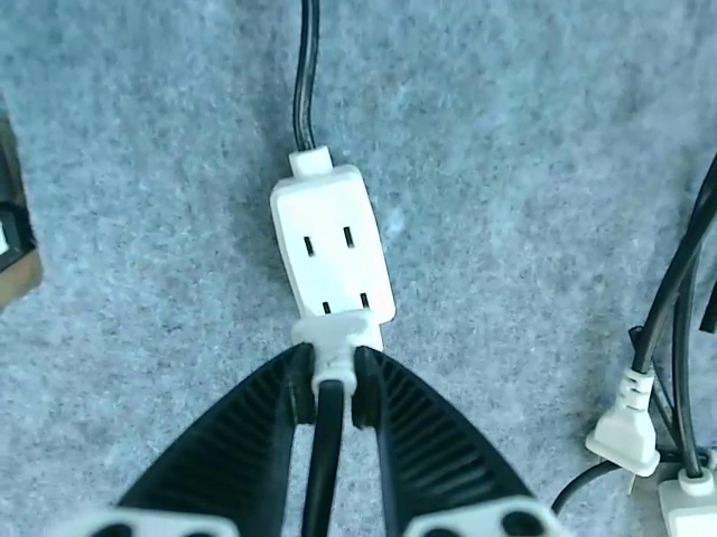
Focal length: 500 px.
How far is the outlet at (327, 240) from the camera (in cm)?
14.9
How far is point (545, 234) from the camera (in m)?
0.172
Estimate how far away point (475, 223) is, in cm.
16.8
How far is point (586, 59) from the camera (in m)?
0.155
